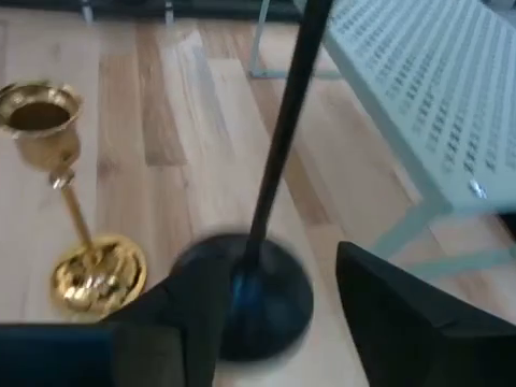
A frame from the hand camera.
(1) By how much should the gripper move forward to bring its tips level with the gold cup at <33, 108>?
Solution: Approximately 1.7 inches
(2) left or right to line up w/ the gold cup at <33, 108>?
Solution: Left
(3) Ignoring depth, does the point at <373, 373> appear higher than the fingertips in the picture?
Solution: No
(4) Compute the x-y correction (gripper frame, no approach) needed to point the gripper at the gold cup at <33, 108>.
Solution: 3.8 inches to the left and 1.6 inches up
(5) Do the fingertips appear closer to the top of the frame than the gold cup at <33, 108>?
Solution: No
